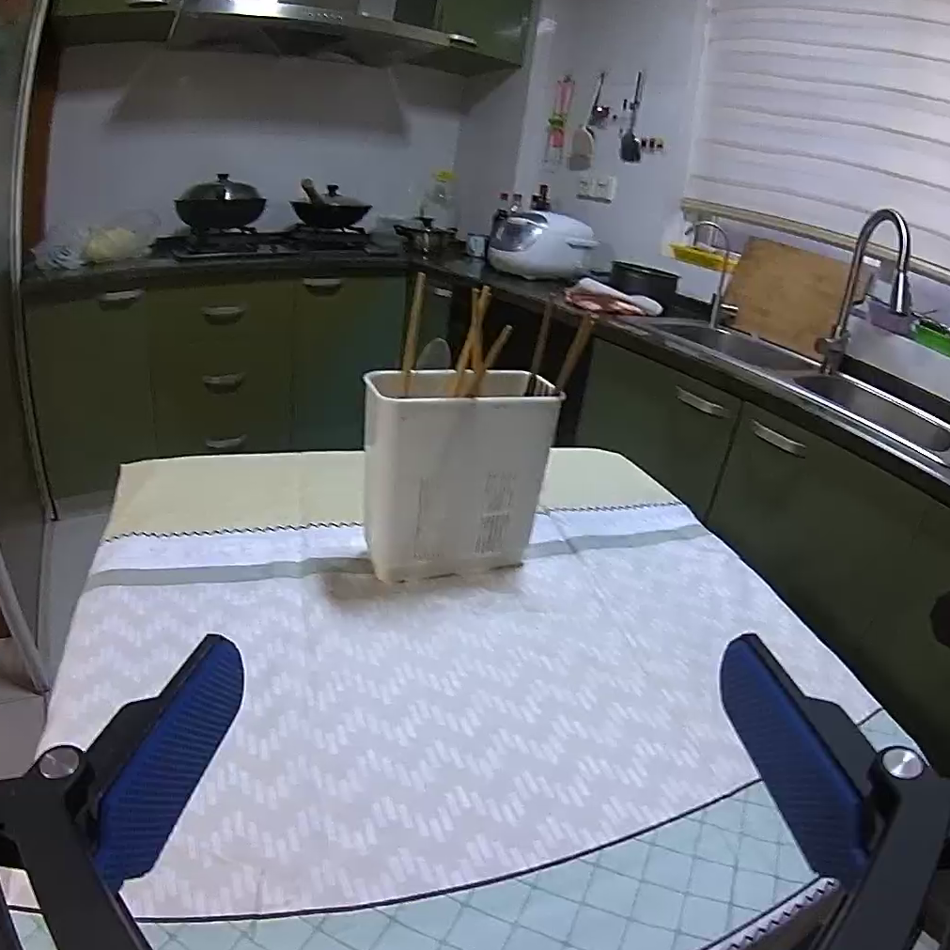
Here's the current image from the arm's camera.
Where in the image can you see the table? Write unknown for anything that's not in the picture.
449,737
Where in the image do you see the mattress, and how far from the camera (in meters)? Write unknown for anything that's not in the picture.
unknown
Before the grasp: does the white utensil holder fit within a 0.06 metres grip aperture? Write unknown for anything that's not in the picture.
No.
